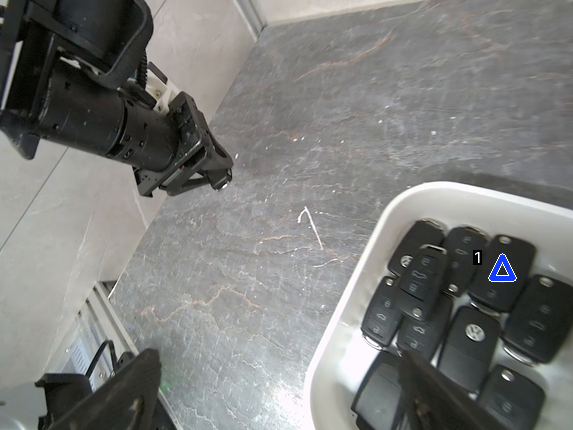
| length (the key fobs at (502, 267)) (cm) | 6 |
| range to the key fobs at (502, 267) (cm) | 22 |
